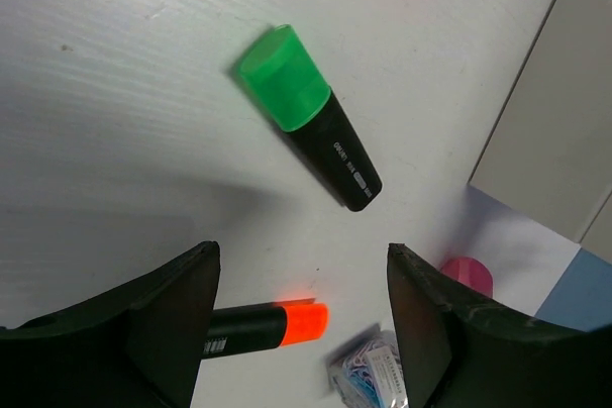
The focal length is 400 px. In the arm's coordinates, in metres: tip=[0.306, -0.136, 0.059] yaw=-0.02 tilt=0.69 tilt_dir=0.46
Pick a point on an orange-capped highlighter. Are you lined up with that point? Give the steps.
Orange-capped highlighter: pixel (273, 324)
Going straight down, the gripper lands at: (242, 196)
Gap right in the picture ≈ 0.003 m
Gap up in the picture ≈ -0.078 m
Picture right, in the arm's axes = (cos(yaw), sin(yaw)) = (cos(-0.02), sin(-0.02)) = (1.000, -0.020)
Picture up, in the arm's axes = (-sin(yaw), cos(yaw)) = (0.020, 1.000)
Move = gap right × picture right + gap up × picture up = 0.003 × (1.000, -0.020) + (-0.078) × (0.020, 1.000) = (0.001, -0.078) m
Goal = tip + move = (0.306, -0.136) + (0.001, -0.078) = (0.307, -0.214) m
Distance to move = √(0.001² + (-0.078)²) = 0.078 m
Lined up (within 0.02 m)? 0.078 ≥ 0.02, so no
